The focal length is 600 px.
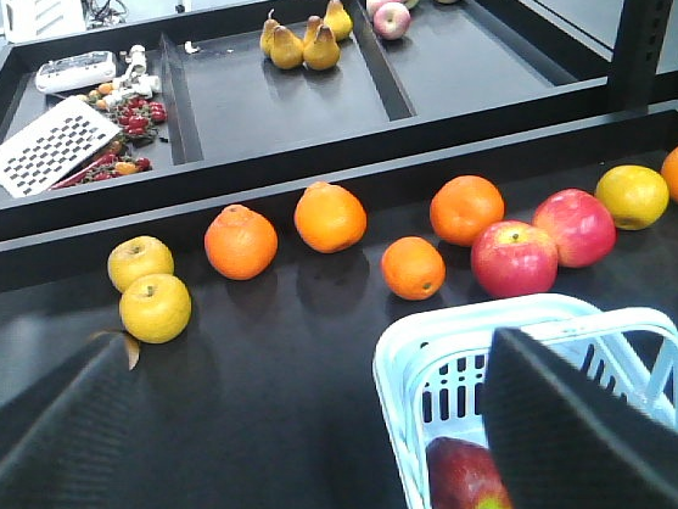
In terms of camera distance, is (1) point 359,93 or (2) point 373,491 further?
(1) point 359,93

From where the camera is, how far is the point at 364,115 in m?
1.095

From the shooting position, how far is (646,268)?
74.9 centimetres

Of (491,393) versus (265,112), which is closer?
(491,393)

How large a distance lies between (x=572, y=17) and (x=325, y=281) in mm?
760

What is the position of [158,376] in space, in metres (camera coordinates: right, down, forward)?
(-0.203, 0.138, 0.685)

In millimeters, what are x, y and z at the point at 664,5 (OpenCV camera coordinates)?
(424, -326, 801)

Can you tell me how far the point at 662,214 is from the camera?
818mm

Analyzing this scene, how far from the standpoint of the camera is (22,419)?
3.39 inches

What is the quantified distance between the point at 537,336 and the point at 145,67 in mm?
1148

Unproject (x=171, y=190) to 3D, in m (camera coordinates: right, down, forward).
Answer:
(-0.251, -0.095, 0.891)

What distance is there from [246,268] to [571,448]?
2.279 ft

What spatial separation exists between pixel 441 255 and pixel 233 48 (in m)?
0.843

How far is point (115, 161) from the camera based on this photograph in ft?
3.296

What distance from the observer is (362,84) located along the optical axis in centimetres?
118.4

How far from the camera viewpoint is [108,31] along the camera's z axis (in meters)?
1.339

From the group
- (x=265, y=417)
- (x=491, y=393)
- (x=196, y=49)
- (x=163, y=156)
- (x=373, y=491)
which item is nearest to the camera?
(x=491, y=393)

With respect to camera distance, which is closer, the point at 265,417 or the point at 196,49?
the point at 265,417

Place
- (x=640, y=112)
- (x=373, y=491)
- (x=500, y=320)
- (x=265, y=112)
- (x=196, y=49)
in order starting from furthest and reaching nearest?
(x=196, y=49) > (x=265, y=112) > (x=640, y=112) > (x=373, y=491) > (x=500, y=320)

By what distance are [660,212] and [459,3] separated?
0.876 m

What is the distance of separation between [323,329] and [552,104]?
0.532m

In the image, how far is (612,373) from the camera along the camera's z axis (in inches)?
19.48

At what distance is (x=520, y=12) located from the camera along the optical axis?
4.108ft
